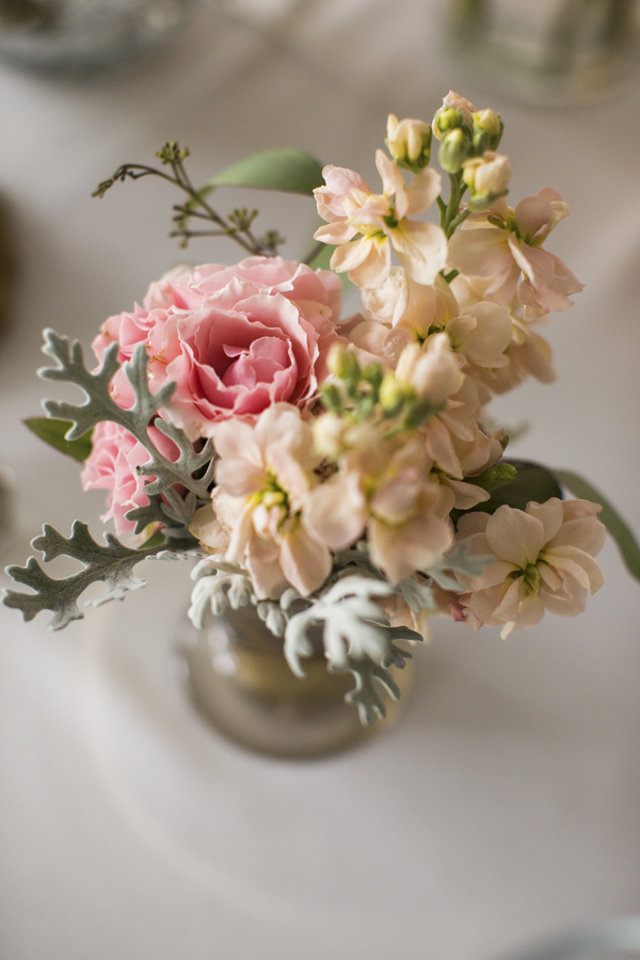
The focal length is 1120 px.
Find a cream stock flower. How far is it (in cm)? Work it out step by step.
Location: (269, 499)
Endpoints: (260, 414), (280, 593)
Size in the image = √((280 - 260)² + (593 - 414)²) = 180 px
Physical size ≈ 4.4 cm
Distance = focal length × physical size / size in the image = 1120 × 4.4 / 180 = 27.4 cm
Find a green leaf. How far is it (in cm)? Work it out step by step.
Location: (272, 173)
Endpoints: (207, 181), (321, 169)
Size in the image = √((321 - 207)² + (181 - 169)²) = 115 px
Physical size ≈ 3.7 cm
Distance = focal length × physical size / size in the image = 1120 × 3.7 / 115 = 36.0 cm
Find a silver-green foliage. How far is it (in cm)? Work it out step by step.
Location: (126, 417)
Endpoints: (45, 340), (209, 485)
Size in the image = √((209 - 45)² + (485 - 340)²) = 219 px
Physical size ≈ 5.7 cm
Distance = focal length × physical size / size in the image = 1120 × 5.7 / 219 = 29.2 cm
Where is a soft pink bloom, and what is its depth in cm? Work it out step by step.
Location: (230, 338)
Endpoints: (98, 357), (337, 315)
Size in the image = √((337 - 98)² + (357 - 315)²) = 243 px
Physical size ≈ 6.3 cm
Distance = focal length × physical size / size in the image = 1120 × 6.3 / 243 = 29.0 cm
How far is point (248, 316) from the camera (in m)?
0.295
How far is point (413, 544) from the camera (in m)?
0.259
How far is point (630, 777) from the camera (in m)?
0.455
